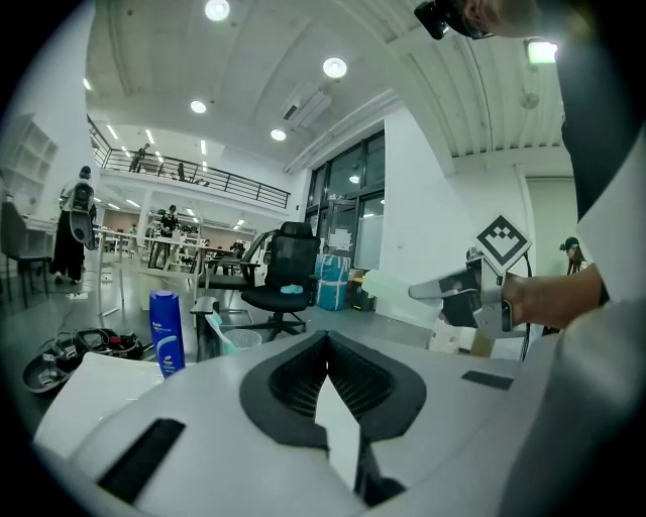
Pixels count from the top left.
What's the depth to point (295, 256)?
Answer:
145 centimeters
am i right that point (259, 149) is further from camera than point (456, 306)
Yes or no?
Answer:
Yes
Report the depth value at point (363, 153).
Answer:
358 centimeters
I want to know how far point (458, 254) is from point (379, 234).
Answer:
164 centimeters
